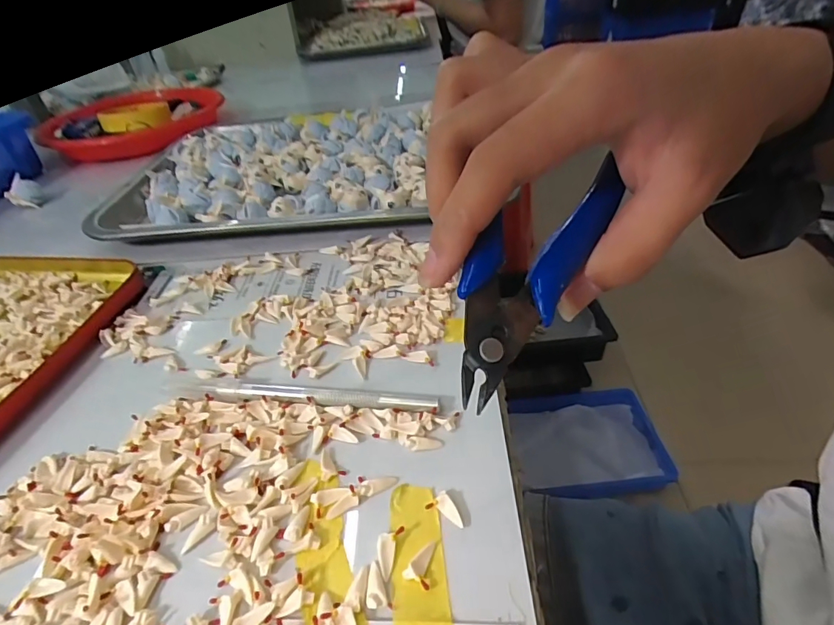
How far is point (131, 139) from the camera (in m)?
0.594
